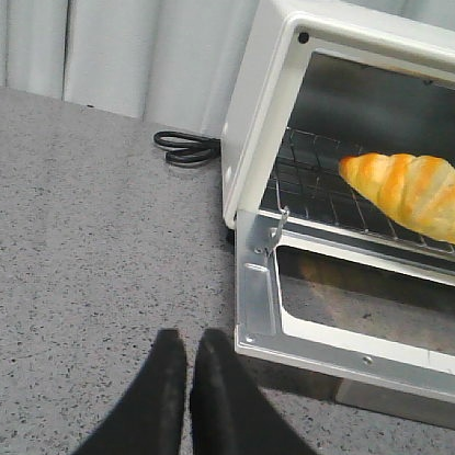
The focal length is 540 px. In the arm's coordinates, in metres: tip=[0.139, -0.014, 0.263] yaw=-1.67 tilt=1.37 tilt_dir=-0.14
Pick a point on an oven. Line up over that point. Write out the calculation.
Oven: at (423, 325)
Going straight down, the gripper lands: below the image
Error right in the image ≈ 0.240 m
Error up in the image ≈ 0.246 m
Image right, in the arm's axes = (cos(yaw), sin(yaw)) = (cos(-1.67), sin(-1.67)) = (-0.099, -0.995)
Image up, in the arm's axes = (-sin(yaw), cos(yaw)) = (0.995, -0.099)
Move = error right · image right + error up · image up = 0.240 · (-0.099, -0.995) + 0.246 · (0.995, -0.099) = (0.221, -0.263) m
Target = tip + move = (0.139, -0.014) + (0.221, -0.263) = (0.360, -0.277) m
Distance to move = √(0.221² + (-0.263)²) = 0.344 m
Lined up before moving (within 0.02 m)? 0.344 ≥ 0.02, so no
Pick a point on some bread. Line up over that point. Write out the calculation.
Bread: at (420, 192)
Going straight down, the gripper lands: below the image
Error right in the image ≈ 0.195 m
Error up in the image ≈ 0.273 m
Image right, in the arm's axes = (cos(yaw), sin(yaw)) = (cos(-1.67), sin(-1.67)) = (-0.099, -0.995)
Image up, in the arm's axes = (-sin(yaw), cos(yaw)) = (0.995, -0.099)
Move = error right · image right + error up · image up = 0.195 · (-0.099, -0.995) + 0.273 · (0.995, -0.099) = (0.252, -0.221) m
Target = tip + move = (0.139, -0.014) + (0.252, -0.221) = (0.391, -0.235) m
Distance to move = √(0.252² + (-0.221)²) = 0.335 m
Lined up before moving (within 0.02 m)? 0.335 ≥ 0.02, so no
